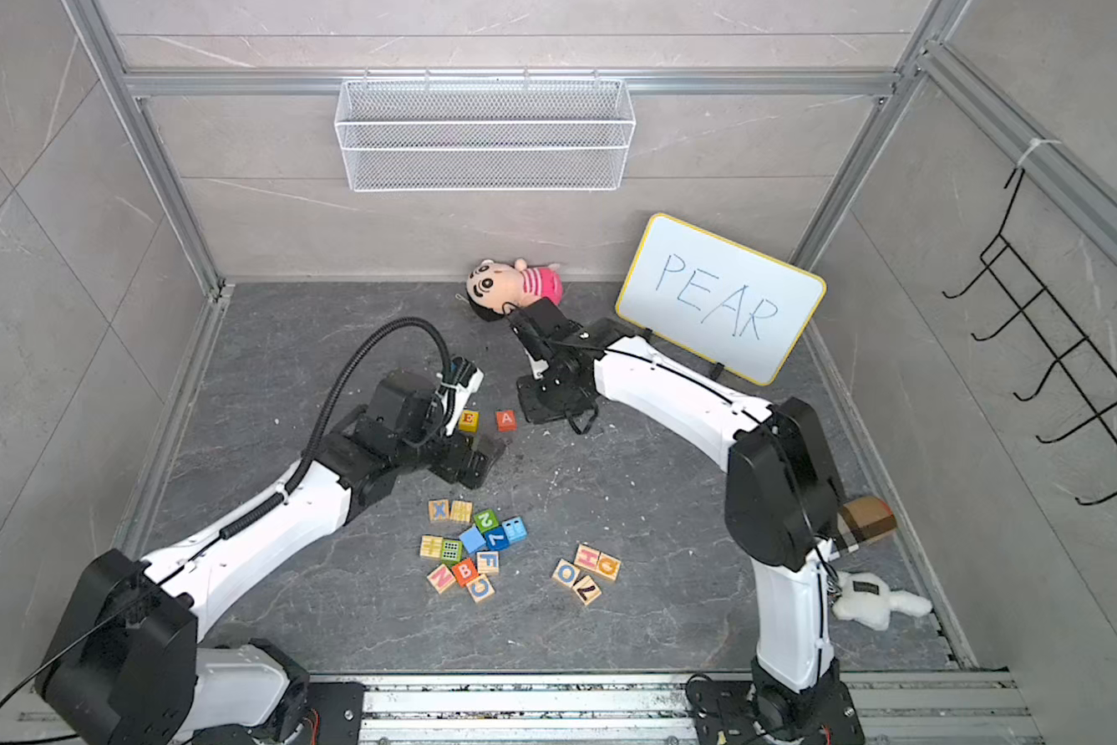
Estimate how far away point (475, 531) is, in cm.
89.3
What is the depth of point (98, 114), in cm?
91.0
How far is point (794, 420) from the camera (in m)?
0.534
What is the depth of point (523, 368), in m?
1.097
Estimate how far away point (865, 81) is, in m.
0.938
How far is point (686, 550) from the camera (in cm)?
89.2
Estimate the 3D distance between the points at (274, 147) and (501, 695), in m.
0.902
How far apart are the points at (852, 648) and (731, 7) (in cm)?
89.5
